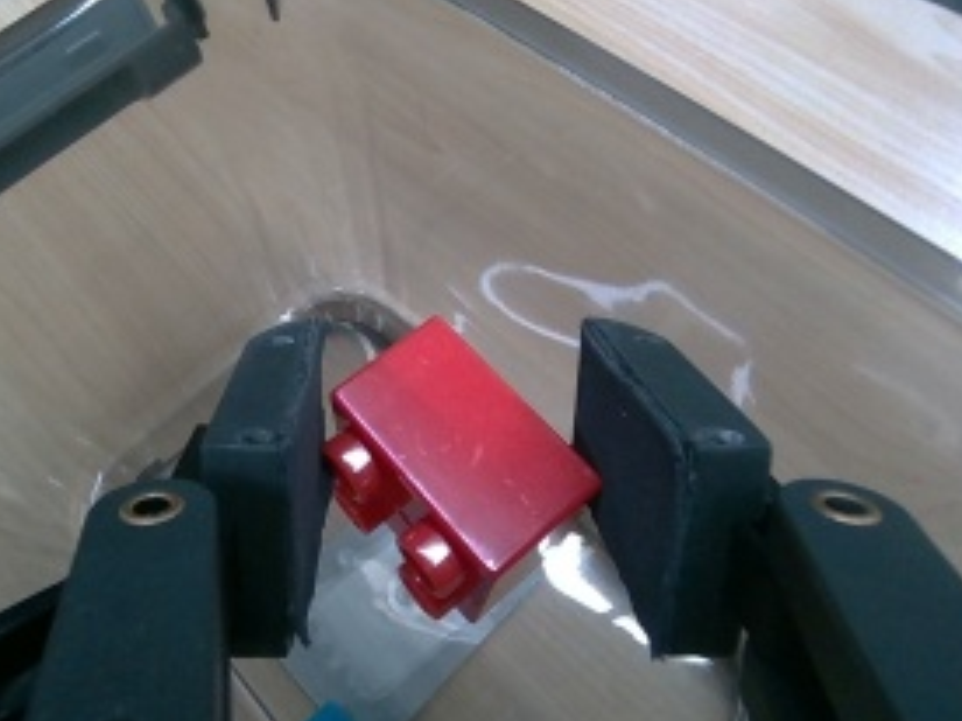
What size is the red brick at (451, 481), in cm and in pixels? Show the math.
True size ≈ 3.1 cm
Opposite edges: (351, 378), (524, 556)
Size in the image = √((524 − 351)² + (556 − 378)²) = 248 px
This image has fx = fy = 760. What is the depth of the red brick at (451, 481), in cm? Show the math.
Distance = focal length × true size / size in the image = 760 × 3.1 / 248 = 9.5 cm
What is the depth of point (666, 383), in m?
0.08
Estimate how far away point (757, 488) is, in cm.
7.1
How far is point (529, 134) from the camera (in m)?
0.16
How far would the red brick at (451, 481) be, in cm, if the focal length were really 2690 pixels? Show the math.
Distance = focal length × true size / size in the image = 2690 × 3.1 / 248 = 33.6 cm
